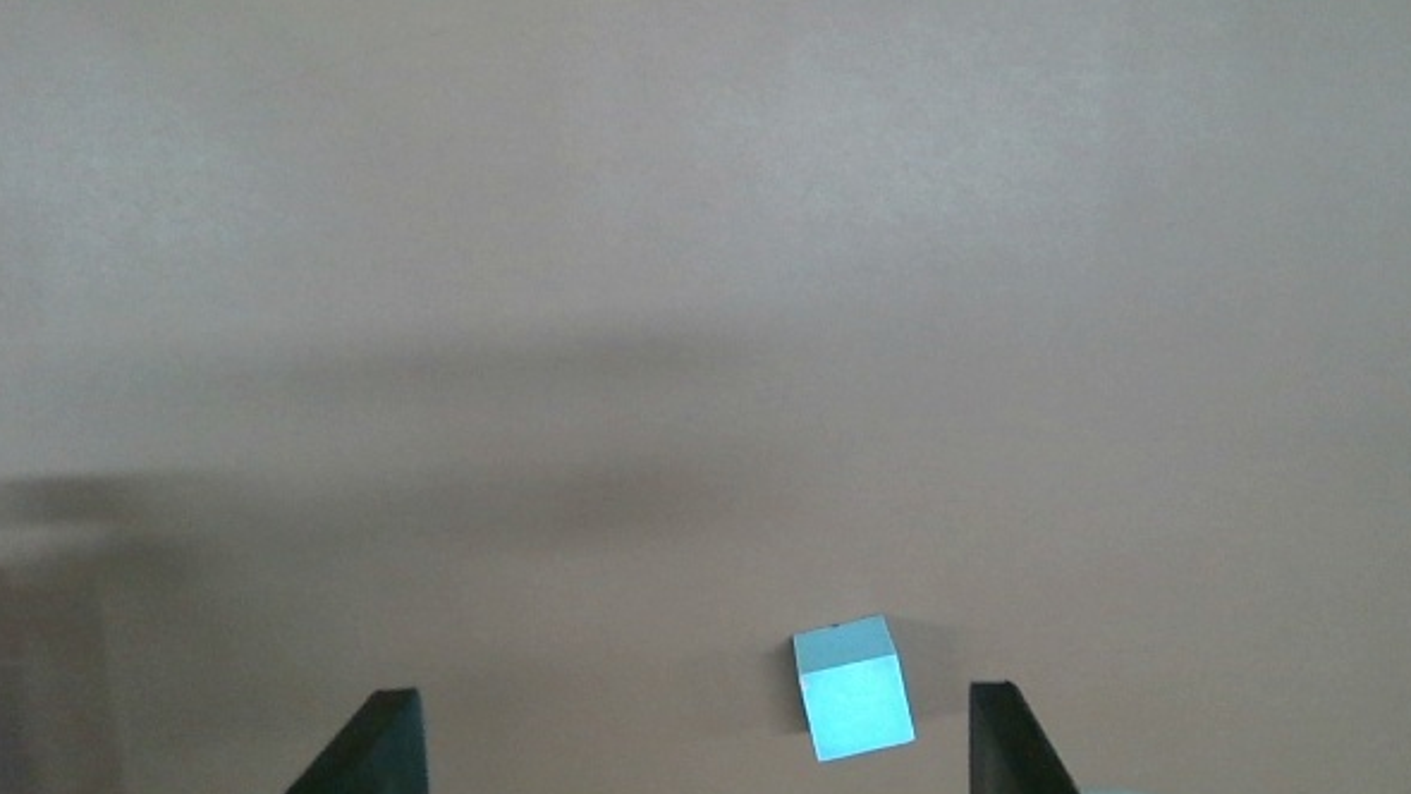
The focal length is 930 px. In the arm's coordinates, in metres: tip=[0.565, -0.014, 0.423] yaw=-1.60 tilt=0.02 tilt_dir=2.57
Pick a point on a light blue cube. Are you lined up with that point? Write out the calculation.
Light blue cube: at (847, 661)
Where the gripper would land: (743, 367)
Gap right in the picture ≈ 0.061 m
Gap up in the picture ≈ -0.176 m
Picture right, in the arm's axes = (cos(yaw), sin(yaw)) = (cos(-1.60), sin(-1.60)) = (-0.029, -1.000)
Picture up, in the arm's axes = (-sin(yaw), cos(yaw)) = (1.000, -0.029)
Move = gap right × picture right + gap up × picture up = 0.061 × (-0.029, -1.000) + (-0.176) × (1.000, -0.029) = (-0.178, -0.056) m
Target = tip + move = (0.565, -0.014) + (-0.178, -0.056) = (0.387, -0.070) m
Length of the move = √((-0.178)² + (-0.056)²) = 0.187 m
Lined up (within 0.02 m)? 0.187 ≥ 0.02, so no
